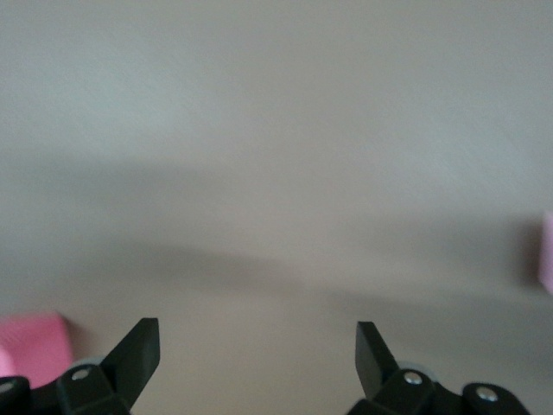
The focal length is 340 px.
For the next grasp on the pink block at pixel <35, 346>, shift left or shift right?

Left

